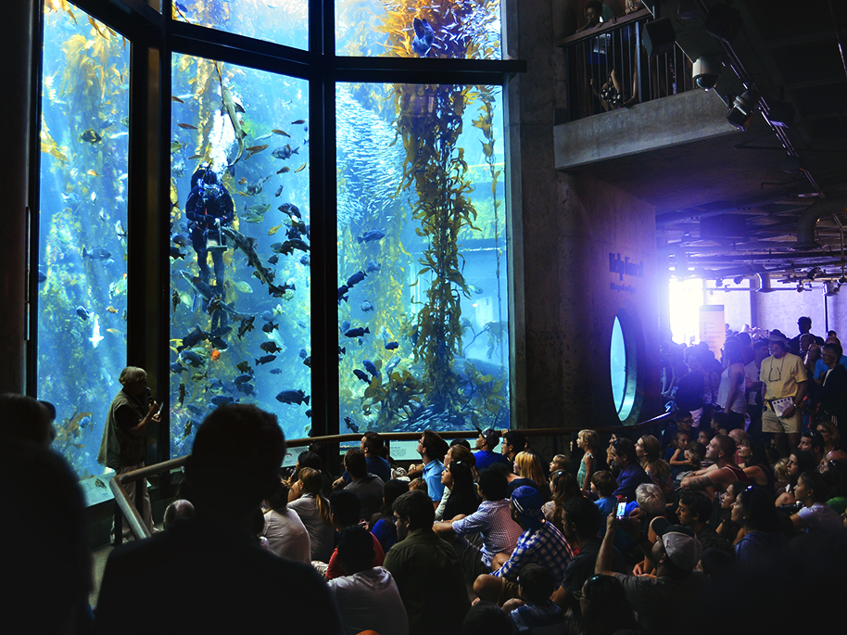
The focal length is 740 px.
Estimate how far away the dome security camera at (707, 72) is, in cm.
609.8
